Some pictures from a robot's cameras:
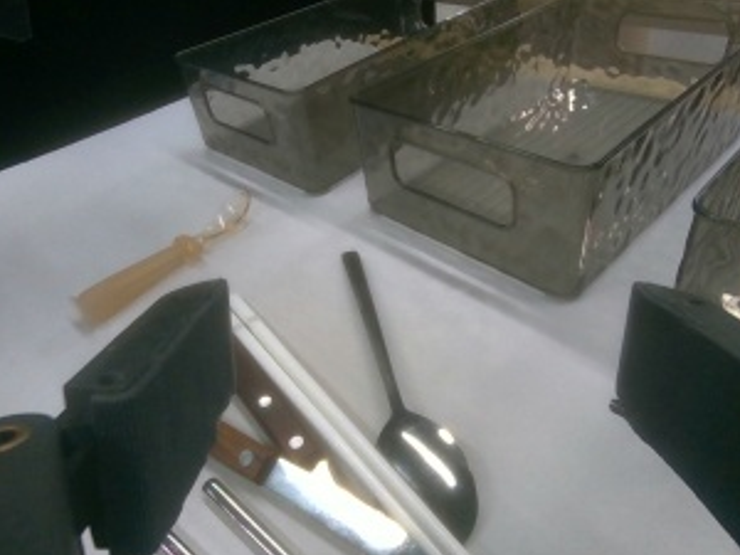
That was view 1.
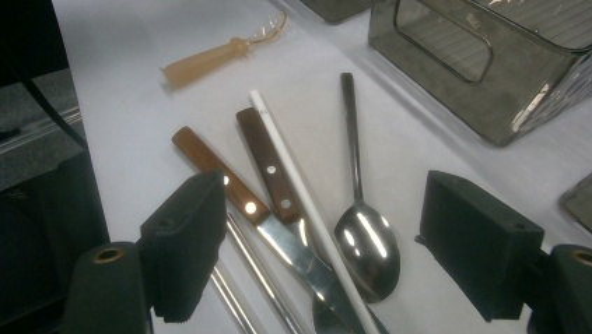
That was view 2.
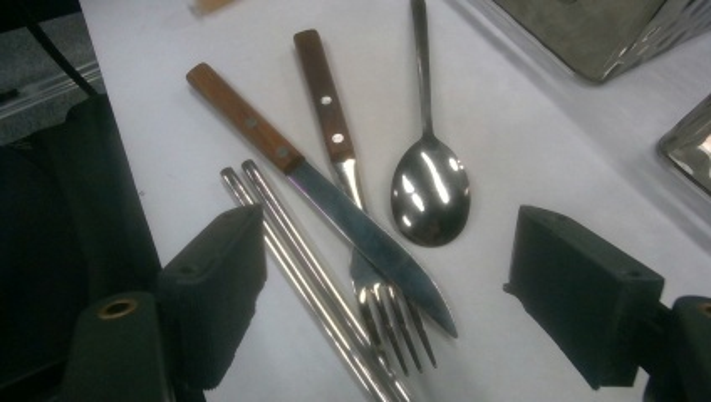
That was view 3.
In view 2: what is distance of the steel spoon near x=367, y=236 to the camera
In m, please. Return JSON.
{"result_m": 0.167}
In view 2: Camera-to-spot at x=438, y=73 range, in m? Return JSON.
{"result_m": 0.218}
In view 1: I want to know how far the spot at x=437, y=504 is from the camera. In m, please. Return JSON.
{"result_m": 0.191}
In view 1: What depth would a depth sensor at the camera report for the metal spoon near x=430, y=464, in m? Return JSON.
{"result_m": 0.200}
